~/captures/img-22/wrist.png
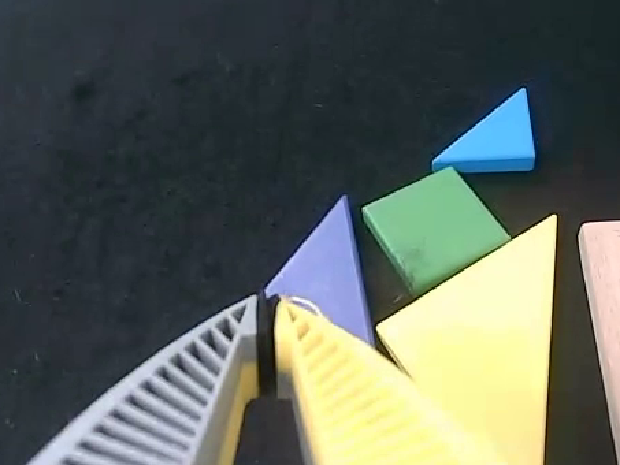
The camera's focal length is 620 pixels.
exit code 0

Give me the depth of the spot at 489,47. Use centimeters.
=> ~25 centimeters
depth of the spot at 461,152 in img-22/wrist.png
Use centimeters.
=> ~21 centimeters
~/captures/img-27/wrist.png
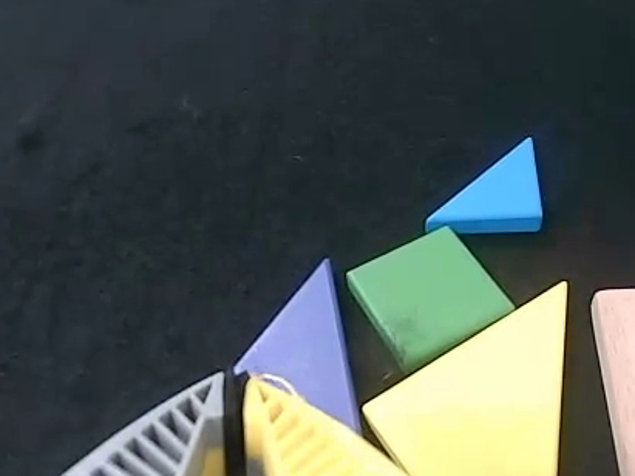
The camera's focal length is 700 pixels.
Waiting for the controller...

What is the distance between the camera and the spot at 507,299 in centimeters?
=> ~20 centimeters
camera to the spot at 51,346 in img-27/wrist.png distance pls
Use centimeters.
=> ~22 centimeters
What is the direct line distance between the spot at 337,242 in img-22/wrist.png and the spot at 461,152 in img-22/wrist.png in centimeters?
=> ~5 centimeters
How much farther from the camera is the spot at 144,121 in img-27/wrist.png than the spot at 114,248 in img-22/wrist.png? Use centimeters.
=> 4 centimeters
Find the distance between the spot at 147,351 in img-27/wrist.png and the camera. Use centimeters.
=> ~21 centimeters
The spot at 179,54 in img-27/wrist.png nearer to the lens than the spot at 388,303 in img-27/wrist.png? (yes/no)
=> No
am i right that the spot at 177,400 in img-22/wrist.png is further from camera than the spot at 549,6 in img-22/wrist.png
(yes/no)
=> No
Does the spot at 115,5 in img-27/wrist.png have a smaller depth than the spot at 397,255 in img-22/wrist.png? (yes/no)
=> No
